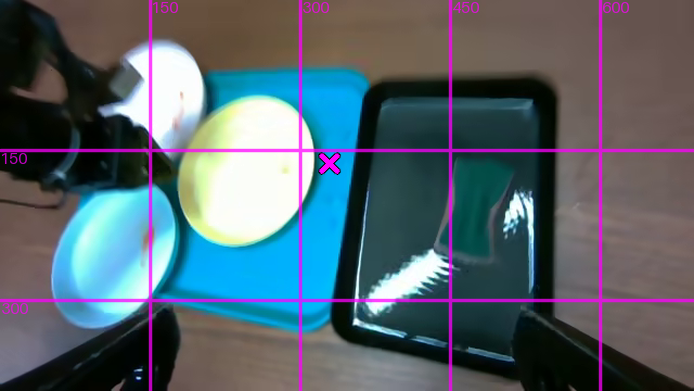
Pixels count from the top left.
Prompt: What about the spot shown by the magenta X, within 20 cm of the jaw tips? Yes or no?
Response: no

